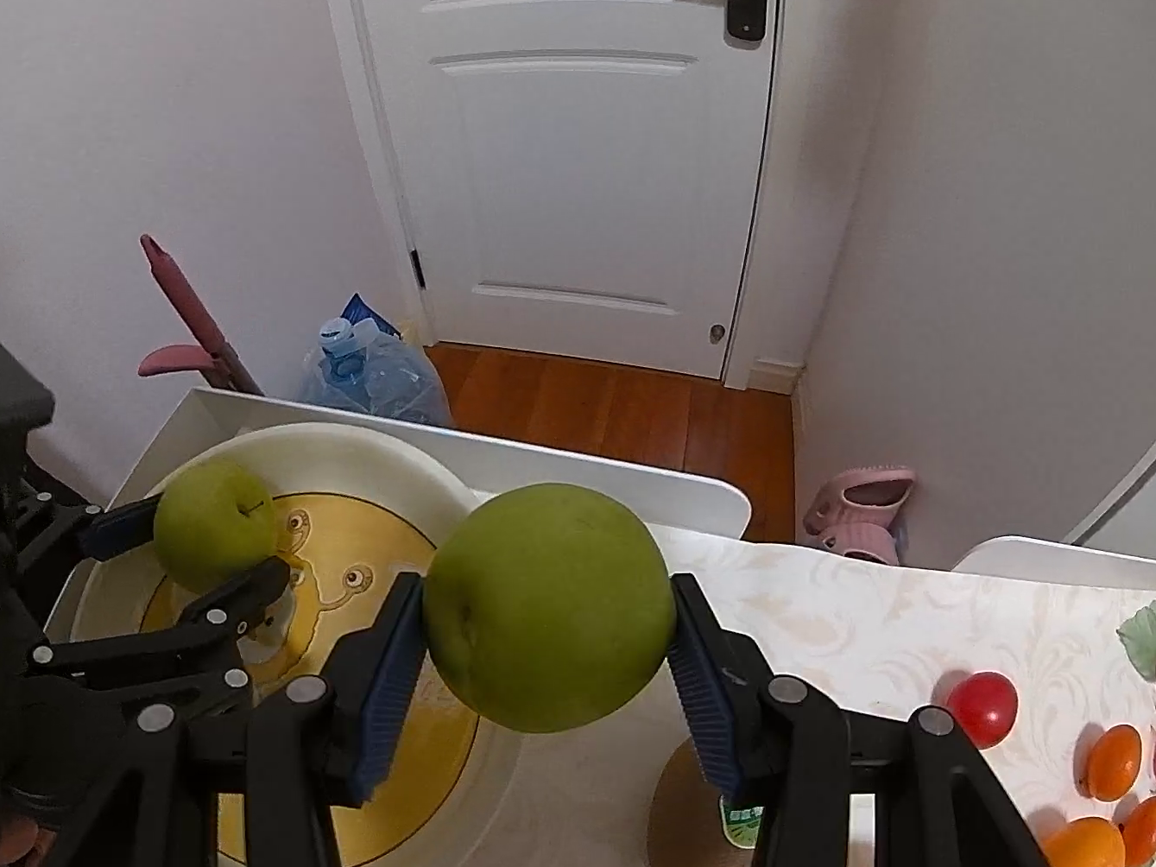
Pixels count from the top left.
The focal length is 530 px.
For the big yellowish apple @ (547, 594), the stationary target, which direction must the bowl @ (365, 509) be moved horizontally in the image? right
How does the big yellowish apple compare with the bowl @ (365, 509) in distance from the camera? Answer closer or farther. closer
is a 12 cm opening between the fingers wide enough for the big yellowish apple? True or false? true
